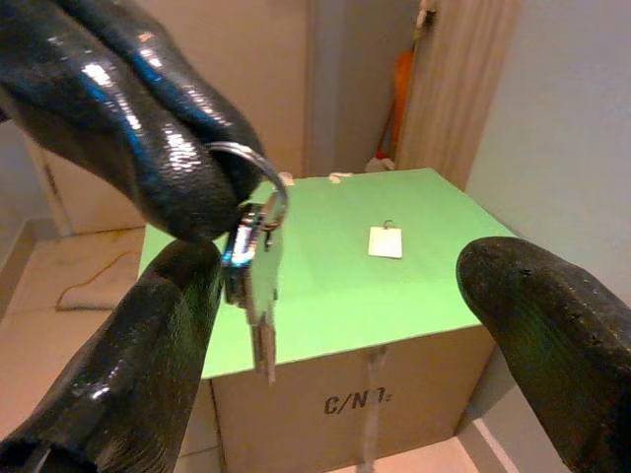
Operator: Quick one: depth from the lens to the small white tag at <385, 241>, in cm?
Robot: Around 64 cm
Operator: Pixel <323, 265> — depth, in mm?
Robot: Around 594 mm
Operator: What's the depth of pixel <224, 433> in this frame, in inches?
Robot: Around 26 in
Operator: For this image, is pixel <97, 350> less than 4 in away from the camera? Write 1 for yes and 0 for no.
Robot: 1
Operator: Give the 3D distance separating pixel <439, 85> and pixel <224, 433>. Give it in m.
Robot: Around 0.90 m
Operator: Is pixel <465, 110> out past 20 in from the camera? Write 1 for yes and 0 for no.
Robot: 1
